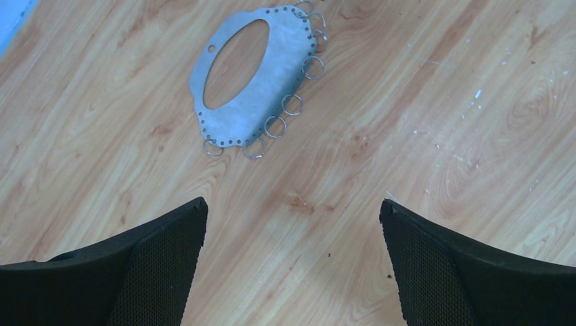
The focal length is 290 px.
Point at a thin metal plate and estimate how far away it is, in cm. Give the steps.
Position in the image: (231, 123)
Edges: (207, 42), (285, 96)
Size in pixels = sqrt((285 - 207)**2 + (96 - 42)**2) = 95 px
Real size ~ 11.0 cm
Distance from the camera = focal length * real size / size in pixels = 290 * 11.0 / 95 = 33.6 cm
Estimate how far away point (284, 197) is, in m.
0.313
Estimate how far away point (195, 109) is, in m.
0.331
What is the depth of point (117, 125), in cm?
34.5
